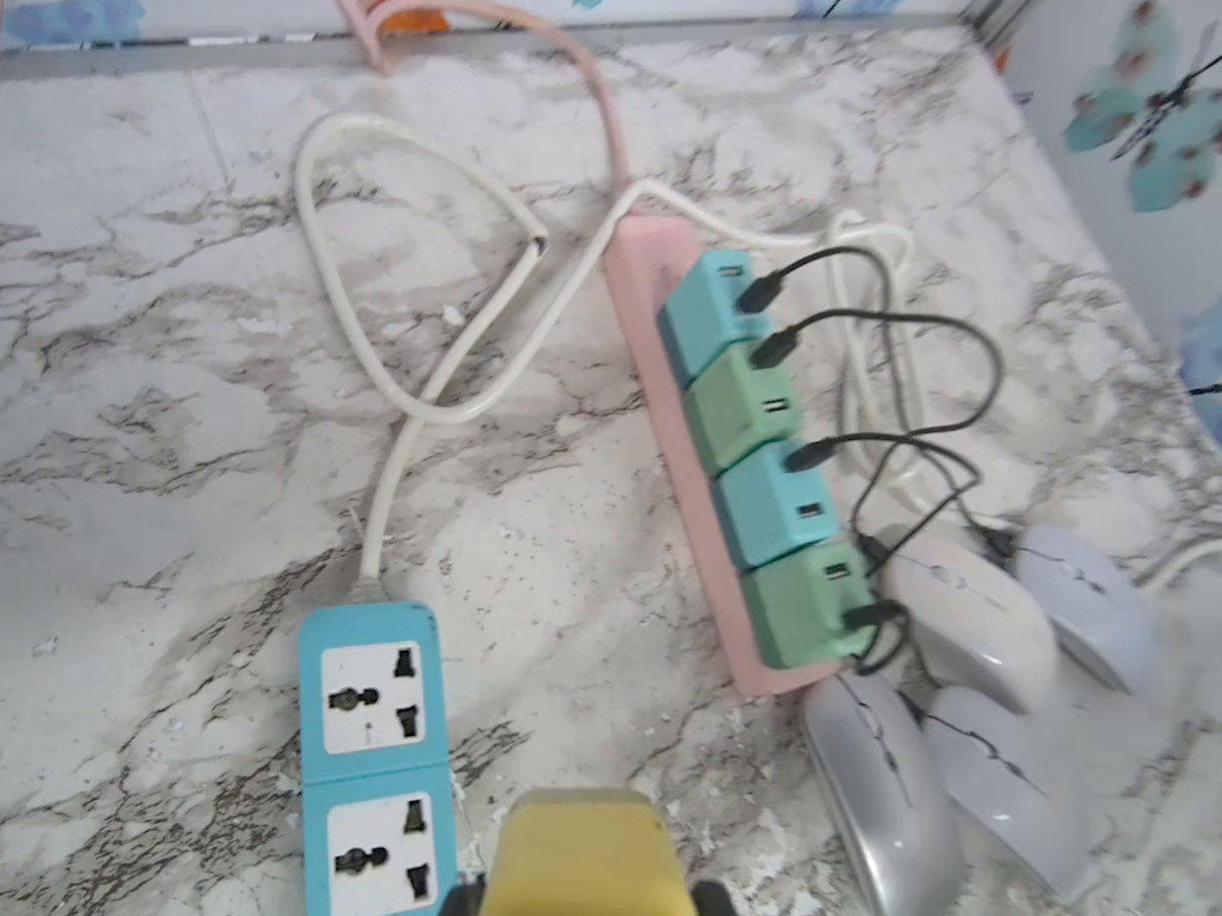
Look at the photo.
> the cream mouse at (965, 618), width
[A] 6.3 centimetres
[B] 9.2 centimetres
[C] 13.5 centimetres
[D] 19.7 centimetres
A
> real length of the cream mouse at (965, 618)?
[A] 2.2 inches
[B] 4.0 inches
B
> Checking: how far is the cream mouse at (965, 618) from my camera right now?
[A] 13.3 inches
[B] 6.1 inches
A
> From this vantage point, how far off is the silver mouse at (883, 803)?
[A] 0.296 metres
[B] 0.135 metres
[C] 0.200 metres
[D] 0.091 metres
A
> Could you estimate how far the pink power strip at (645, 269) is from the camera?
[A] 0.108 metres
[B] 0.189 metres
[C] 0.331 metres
C
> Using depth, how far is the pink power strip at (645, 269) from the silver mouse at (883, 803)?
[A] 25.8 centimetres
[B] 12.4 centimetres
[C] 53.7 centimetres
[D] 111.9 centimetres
A
